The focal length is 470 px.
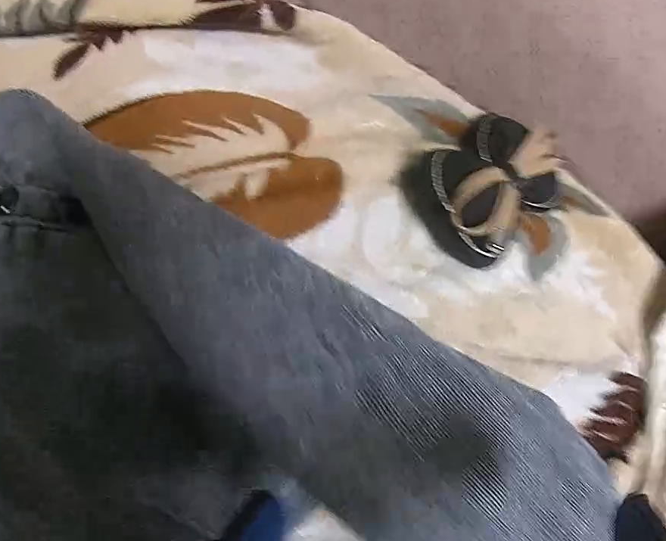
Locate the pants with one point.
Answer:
(21,348)

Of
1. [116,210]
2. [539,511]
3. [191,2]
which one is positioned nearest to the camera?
[539,511]

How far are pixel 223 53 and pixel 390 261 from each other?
5.14 inches

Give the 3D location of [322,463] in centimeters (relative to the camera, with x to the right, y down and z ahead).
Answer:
(-0.4, 4.7, 10.9)

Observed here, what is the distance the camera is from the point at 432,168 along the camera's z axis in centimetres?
21.8

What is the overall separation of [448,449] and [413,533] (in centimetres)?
2.2

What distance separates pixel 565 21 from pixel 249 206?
0.28 metres

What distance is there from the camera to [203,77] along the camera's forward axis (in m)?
0.20

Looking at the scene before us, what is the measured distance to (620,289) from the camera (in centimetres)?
24.2

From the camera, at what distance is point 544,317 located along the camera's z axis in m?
0.21

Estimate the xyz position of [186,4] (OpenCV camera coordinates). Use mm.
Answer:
(-84, -141, 208)

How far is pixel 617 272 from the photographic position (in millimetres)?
247

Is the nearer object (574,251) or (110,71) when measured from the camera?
(110,71)

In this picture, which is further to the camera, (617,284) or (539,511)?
(617,284)

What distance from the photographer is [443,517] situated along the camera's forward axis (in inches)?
3.71

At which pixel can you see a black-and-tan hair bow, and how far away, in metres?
(490, 196), 0.225 metres

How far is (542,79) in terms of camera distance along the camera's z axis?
0.955 ft

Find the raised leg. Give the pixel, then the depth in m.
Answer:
[406, 424], 0.105 m

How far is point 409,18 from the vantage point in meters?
0.25

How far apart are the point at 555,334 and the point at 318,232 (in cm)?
12.8
